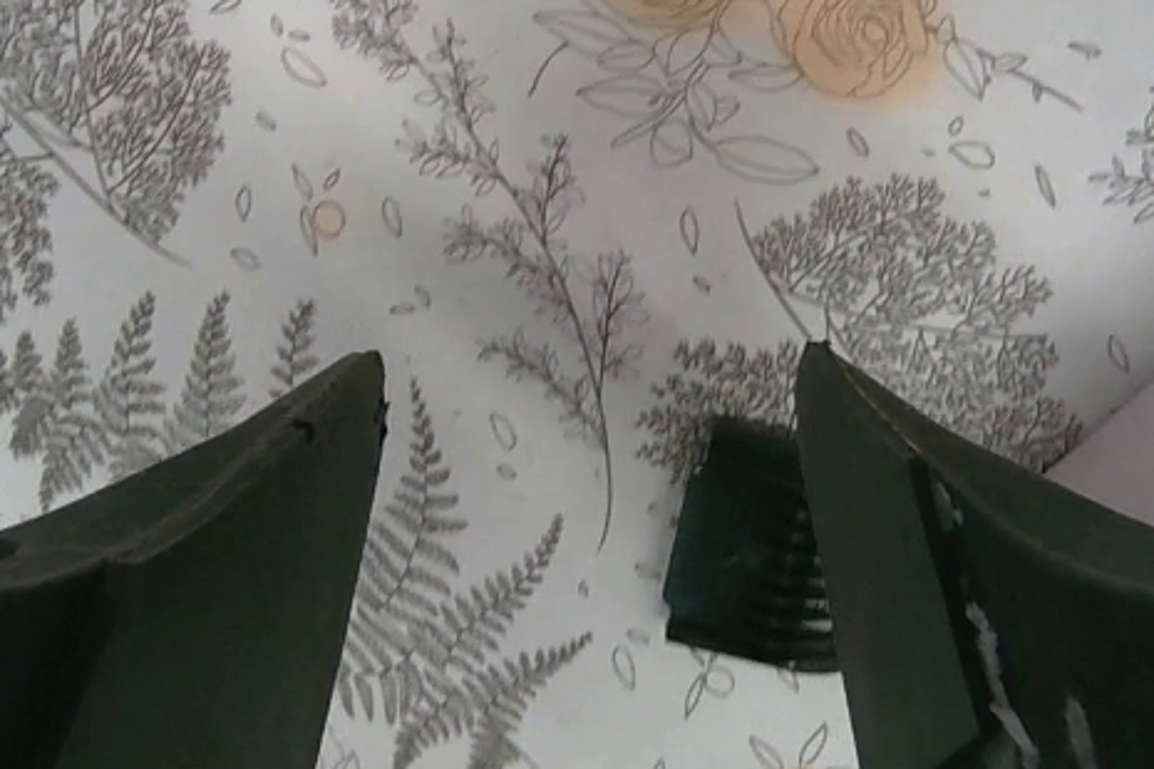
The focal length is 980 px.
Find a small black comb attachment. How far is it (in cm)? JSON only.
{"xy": [743, 584], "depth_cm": 19.6}
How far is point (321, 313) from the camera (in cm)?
21.2
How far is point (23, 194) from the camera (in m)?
0.217
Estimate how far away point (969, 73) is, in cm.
18.7
